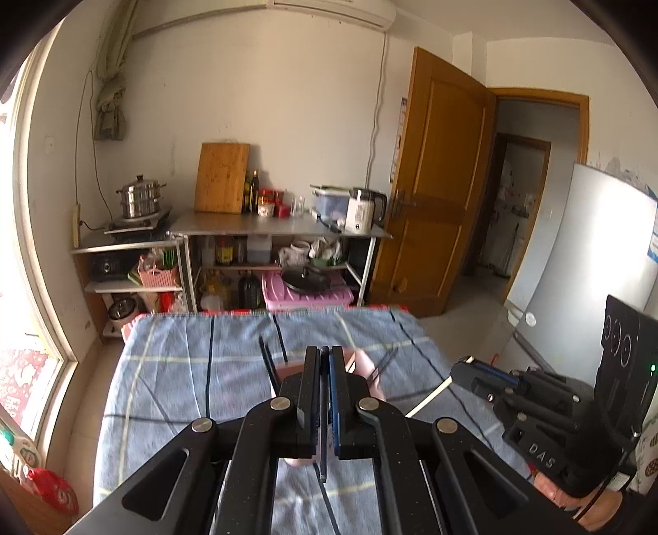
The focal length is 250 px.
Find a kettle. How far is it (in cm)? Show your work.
Pixel: (360, 219)
Edge pixels: (363, 233), (369, 189)
Apparent size = √((369 − 363)² + (233 − 189)²) = 44 px
Real size ≈ 24.0 cm
Distance from the camera = focal length × real size / apparent size = 250 × 24.0 / 44 = 136.4 cm
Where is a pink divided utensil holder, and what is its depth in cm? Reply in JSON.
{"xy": [154, 277], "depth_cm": 110.4}
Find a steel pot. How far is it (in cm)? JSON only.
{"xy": [140, 196], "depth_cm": 99.8}
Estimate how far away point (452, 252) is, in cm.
175.3
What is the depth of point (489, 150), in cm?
136.4
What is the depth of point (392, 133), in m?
1.519
